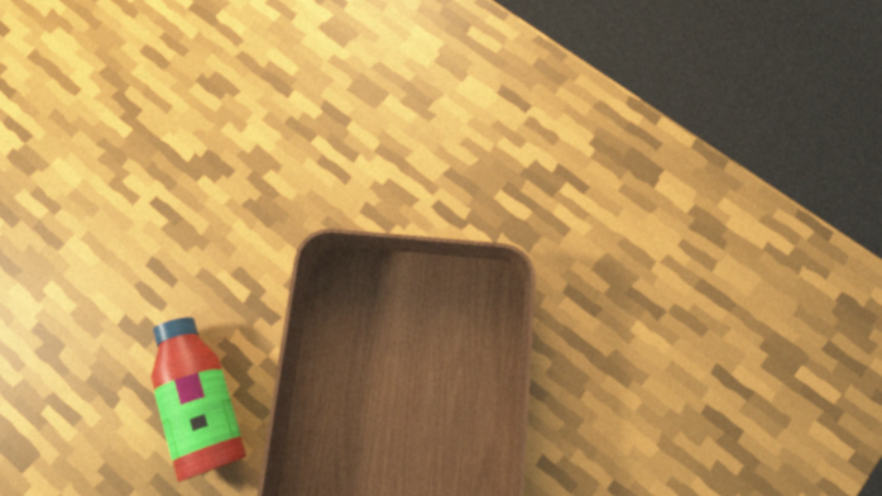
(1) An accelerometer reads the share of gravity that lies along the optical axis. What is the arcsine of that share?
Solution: 75 deg
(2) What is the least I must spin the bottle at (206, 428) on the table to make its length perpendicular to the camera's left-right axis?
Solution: 18 deg
